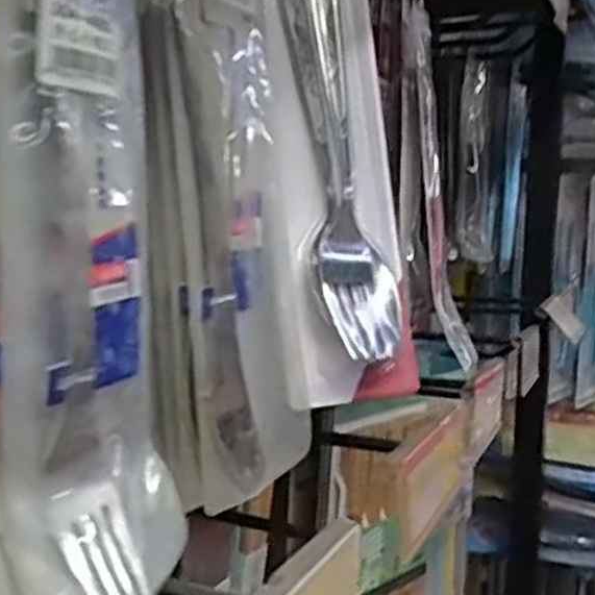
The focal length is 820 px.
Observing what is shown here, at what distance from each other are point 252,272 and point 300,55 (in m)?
0.096

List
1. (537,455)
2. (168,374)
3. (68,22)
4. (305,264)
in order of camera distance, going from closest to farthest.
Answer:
1. (68,22)
2. (168,374)
3. (305,264)
4. (537,455)

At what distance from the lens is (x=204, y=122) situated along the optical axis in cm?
26.0

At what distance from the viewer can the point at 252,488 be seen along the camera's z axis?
11.25 inches

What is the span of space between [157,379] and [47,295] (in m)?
0.075

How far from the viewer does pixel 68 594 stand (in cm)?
20.0

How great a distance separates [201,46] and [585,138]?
76.1 centimetres

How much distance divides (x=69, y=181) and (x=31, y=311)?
3.3 cm

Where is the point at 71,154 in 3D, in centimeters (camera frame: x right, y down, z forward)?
(-5.5, -3.5, 19.9)

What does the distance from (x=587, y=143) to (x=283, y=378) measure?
727 mm

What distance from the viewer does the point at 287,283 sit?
12.14 inches

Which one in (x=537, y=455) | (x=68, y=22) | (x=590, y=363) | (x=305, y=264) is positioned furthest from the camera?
(x=590, y=363)

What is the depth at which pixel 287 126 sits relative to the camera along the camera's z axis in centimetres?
32.1

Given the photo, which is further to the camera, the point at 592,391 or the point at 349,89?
the point at 592,391

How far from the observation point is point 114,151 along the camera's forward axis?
0.214m

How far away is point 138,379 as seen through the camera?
0.761ft

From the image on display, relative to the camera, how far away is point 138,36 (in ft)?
0.746

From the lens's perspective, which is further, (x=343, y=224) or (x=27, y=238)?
(x=343, y=224)

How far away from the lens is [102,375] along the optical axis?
0.214 m

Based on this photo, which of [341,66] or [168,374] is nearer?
[168,374]

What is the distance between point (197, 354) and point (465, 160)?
55.1cm

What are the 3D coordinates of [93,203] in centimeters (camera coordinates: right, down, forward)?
(-5.2, -2.4, 21.0)

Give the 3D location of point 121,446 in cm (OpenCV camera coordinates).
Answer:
(-4.9, 4.1, 22.6)
